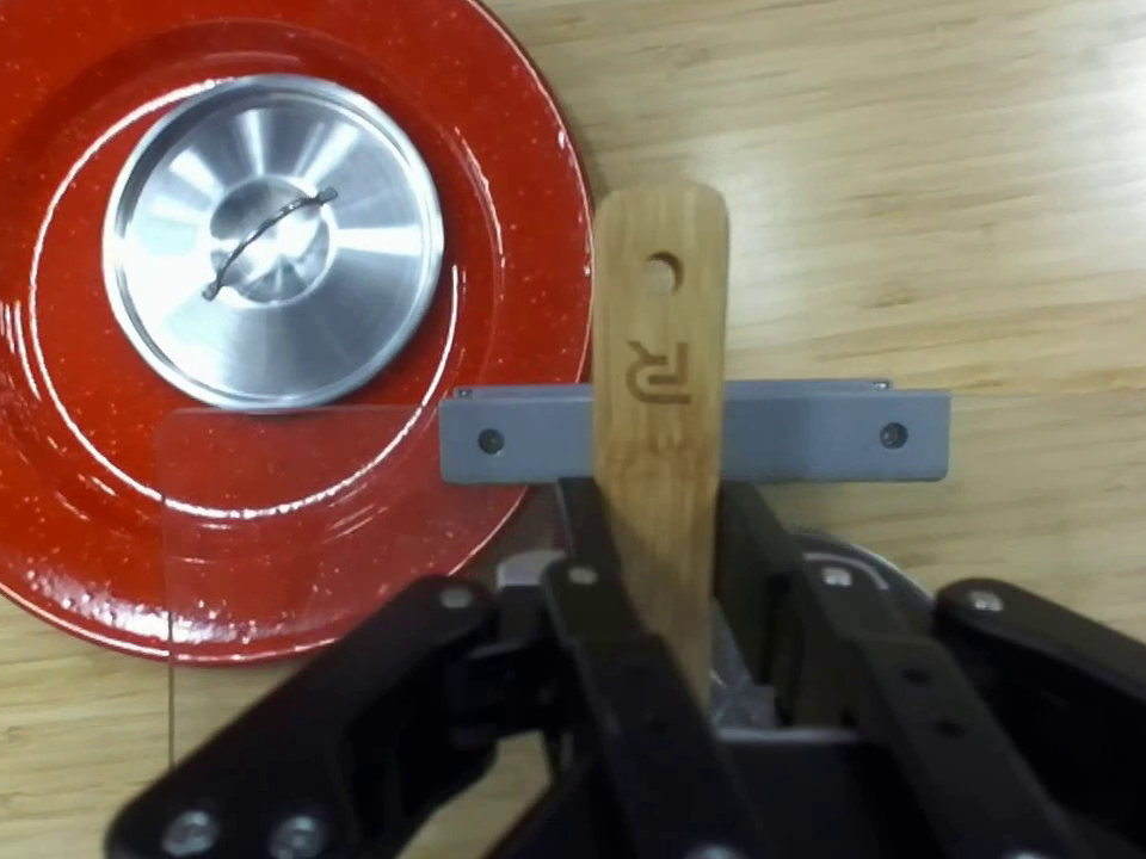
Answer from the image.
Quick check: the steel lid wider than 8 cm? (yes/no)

Yes.

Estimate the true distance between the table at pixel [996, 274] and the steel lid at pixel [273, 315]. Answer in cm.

24.5

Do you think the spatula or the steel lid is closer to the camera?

spatula

